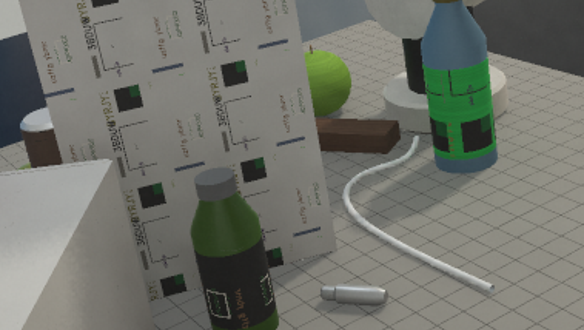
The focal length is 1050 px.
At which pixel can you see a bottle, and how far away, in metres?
[231,261], 0.782 metres

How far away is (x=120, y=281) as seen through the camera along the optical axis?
77.5 centimetres

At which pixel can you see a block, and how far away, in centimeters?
(358, 134), 109.4 centimeters

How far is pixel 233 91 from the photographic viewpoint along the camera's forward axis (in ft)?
2.776

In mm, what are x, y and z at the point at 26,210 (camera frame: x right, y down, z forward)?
(-182, 31, 733)

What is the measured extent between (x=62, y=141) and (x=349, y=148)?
36.7 centimetres

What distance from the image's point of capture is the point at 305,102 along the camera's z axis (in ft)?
2.835

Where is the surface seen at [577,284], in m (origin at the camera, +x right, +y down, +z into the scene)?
(0.220, 0.092, 0.809)

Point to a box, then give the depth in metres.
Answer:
(182,82), 0.834 metres

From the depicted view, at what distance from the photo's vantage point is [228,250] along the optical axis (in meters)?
0.778

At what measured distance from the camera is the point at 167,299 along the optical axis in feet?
2.936

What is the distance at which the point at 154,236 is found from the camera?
34.50 inches

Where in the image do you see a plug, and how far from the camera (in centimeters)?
(355, 295), 82.8 centimeters

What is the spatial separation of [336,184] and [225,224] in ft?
0.935

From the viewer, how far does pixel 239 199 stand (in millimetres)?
786

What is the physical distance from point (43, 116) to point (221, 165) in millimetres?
196

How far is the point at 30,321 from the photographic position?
1.971 ft
